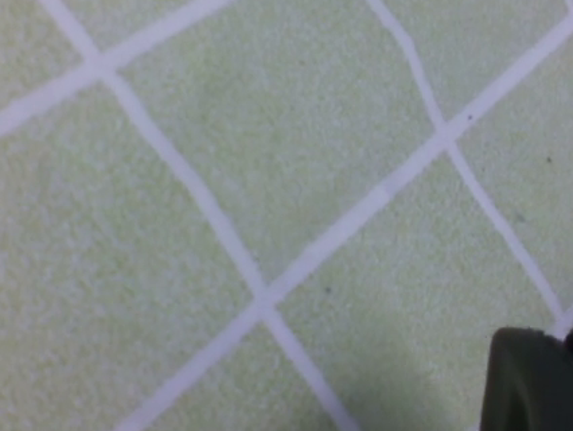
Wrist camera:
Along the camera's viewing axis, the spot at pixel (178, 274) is 4.3 inches out.
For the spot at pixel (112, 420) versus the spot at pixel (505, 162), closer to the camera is the spot at pixel (112, 420).
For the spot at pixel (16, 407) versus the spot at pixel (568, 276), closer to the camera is the spot at pixel (16, 407).
